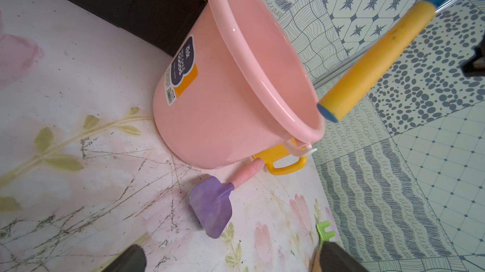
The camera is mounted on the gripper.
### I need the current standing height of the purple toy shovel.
As it sits, the purple toy shovel is 2.0 centimetres tall.

